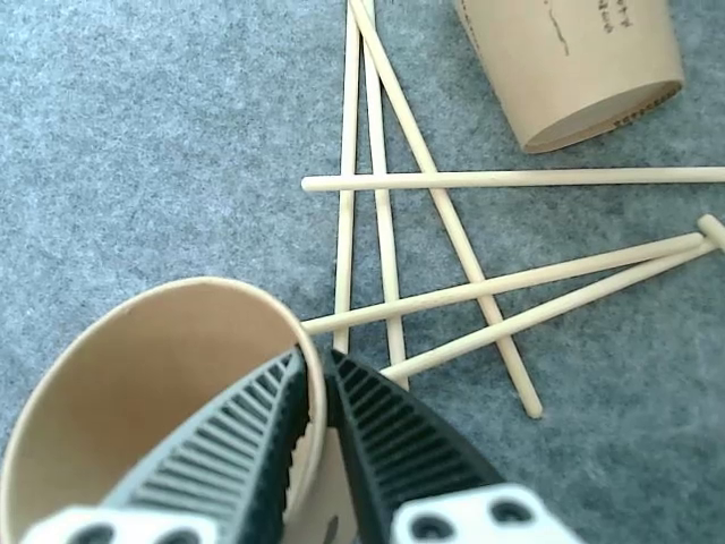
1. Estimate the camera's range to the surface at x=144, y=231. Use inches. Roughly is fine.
7 inches.
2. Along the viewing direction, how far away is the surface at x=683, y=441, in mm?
156 millimetres.
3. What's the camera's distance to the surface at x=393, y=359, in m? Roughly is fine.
0.16 metres.
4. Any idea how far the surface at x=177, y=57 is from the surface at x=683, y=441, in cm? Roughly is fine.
20 centimetres.
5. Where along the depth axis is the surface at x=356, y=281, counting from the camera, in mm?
166 millimetres.
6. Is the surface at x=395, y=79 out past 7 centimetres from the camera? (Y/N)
Y.
